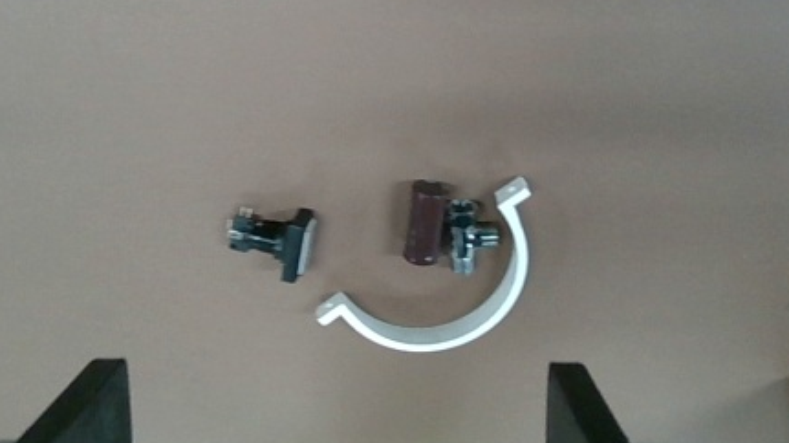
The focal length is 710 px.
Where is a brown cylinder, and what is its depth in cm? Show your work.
Pixel: (427, 194)
Endpoints: (421, 265), (432, 181)
Size in pixels = sqrt((432 - 421)^2 + (265 - 181)^2) = 85 px
Physical size ≈ 6.6 cm
Distance from the camera = focal length * physical size / size in pixels = 710 * 6.6 / 85 = 55.1 cm
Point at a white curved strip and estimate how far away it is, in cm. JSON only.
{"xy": [440, 337], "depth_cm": 58.6}
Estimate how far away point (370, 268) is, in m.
0.580
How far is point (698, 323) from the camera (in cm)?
60.7
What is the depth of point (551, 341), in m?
0.608
